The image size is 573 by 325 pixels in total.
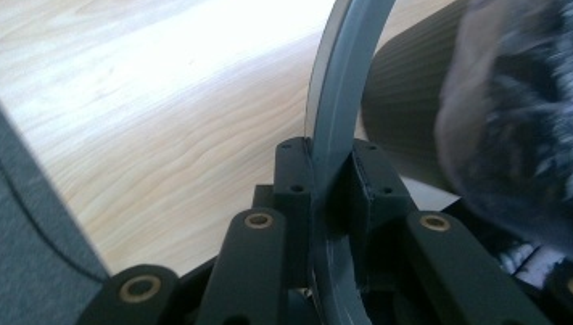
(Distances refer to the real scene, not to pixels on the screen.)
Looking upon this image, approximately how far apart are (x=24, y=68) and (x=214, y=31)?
0.618 feet

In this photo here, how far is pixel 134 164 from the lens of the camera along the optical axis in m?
0.375

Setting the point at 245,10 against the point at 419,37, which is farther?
the point at 245,10

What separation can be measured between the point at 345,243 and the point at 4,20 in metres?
0.402

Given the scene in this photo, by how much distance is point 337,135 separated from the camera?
9.4 cm

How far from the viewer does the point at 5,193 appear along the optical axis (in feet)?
3.003

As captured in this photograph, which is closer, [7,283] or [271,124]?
[271,124]

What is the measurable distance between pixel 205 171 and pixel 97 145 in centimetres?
11.2

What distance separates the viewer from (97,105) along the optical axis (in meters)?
0.360

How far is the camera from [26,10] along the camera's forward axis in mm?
338

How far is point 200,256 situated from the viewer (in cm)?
40.1

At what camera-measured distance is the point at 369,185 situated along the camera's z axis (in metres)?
0.082

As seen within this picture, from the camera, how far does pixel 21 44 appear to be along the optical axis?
0.340 metres

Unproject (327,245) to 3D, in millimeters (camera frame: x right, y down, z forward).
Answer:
(12, 24, 101)

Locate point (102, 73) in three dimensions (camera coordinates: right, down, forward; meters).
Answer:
(-0.189, -0.092, 0.358)

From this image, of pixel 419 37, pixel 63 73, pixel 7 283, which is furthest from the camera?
pixel 7 283

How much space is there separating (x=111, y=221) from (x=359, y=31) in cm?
36.6

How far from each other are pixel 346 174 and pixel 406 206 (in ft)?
0.073

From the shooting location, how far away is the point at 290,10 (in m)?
0.392

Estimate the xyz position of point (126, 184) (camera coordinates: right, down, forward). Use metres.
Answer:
(-0.170, 0.023, 0.375)

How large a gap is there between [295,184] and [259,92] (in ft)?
1.066

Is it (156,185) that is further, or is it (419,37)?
(156,185)

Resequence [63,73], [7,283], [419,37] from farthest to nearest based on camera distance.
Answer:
[7,283], [63,73], [419,37]
